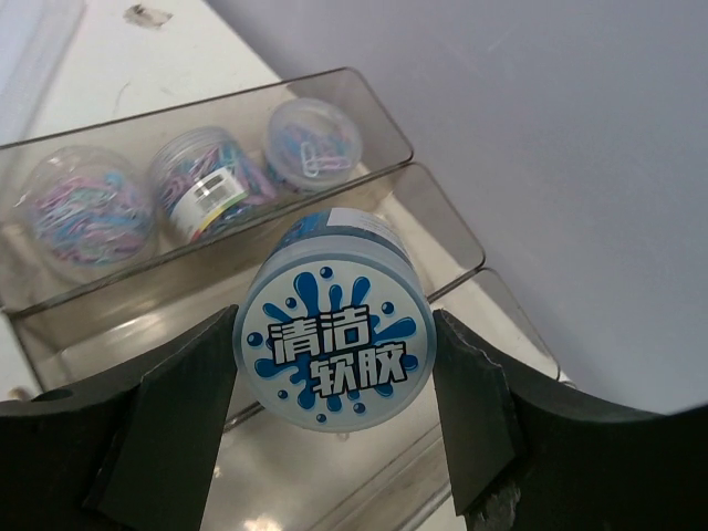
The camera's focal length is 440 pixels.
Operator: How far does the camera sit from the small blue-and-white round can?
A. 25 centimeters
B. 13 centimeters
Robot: B. 13 centimeters
